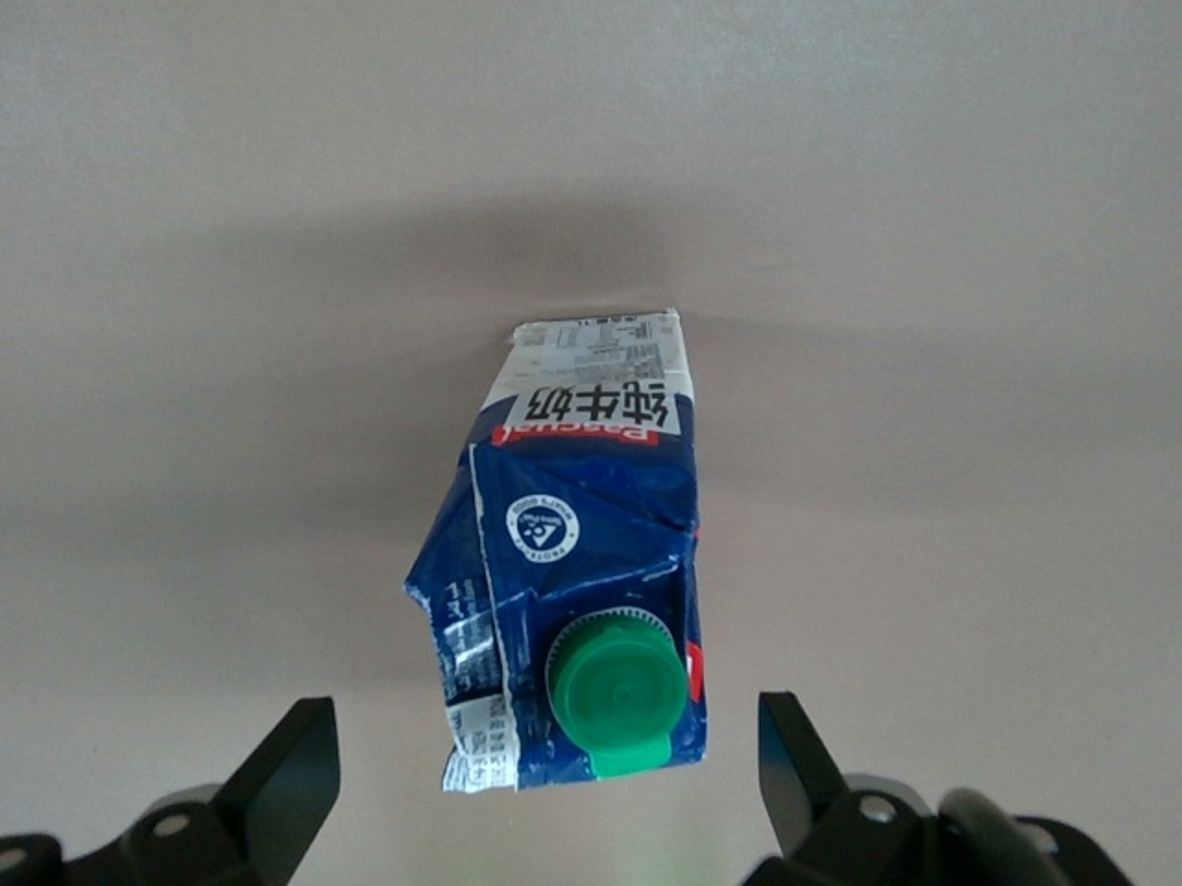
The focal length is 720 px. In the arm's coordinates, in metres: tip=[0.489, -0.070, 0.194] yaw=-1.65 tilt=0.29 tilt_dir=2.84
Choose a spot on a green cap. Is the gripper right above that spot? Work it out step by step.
Green cap: pixel (615, 694)
Going straight down, the gripper lands at: (548, 705)
Error right in the picture ≈ 0.016 m
Error up in the picture ≈ 0.006 m
Picture right, in the arm's axes = (cos(yaw), sin(yaw)) = (cos(-1.65), sin(-1.65)) = (-0.079, -0.997)
Picture up, in the arm's axes = (-sin(yaw), cos(yaw)) = (0.997, -0.079)
Move = error right × picture right + error up × picture up = 0.016 × (-0.079, -0.997) + 0.006 × (0.997, -0.079) = (0.005, -0.016) m
New position = tip + move = (0.489, -0.070) + (0.005, -0.016) = (0.494, -0.086) m
Length of the move = √(0.005² + (-0.016)²) = 0.017 m
Lined up (within 0.02 m)? 0.017 < 0.02, so yes
